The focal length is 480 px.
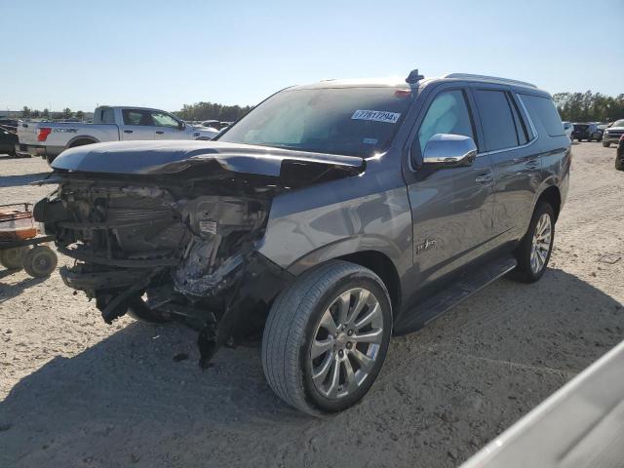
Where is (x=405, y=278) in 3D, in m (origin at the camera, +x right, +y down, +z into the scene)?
(0.57, 0.27, 2.96)

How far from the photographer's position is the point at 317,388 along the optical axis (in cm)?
245

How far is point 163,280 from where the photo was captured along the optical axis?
2861 millimetres

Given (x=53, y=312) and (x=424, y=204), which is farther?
(x=53, y=312)

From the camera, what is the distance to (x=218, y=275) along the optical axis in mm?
2475

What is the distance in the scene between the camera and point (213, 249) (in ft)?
8.31

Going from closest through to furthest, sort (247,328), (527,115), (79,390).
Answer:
(247,328), (79,390), (527,115)

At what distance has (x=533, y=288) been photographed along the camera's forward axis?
4648mm

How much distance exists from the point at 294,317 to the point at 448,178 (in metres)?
1.54

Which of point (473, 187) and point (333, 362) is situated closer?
point (333, 362)

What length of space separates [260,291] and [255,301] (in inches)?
2.3

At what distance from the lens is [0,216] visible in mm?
4723

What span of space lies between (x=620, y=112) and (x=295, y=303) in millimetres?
69434

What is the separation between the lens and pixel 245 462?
2293mm

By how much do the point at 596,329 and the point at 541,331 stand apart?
452mm

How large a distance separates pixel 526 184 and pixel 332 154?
2.11 m

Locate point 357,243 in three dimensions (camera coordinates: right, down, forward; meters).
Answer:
(0.25, 0.05, 2.60)

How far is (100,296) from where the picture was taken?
9.95ft

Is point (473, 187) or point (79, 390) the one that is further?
point (473, 187)

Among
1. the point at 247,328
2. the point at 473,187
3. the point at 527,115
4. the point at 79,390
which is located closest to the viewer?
the point at 247,328

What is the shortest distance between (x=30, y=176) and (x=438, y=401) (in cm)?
1333

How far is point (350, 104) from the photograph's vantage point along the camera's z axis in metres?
3.39

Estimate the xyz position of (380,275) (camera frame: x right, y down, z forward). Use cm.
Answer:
(43, 26, 297)
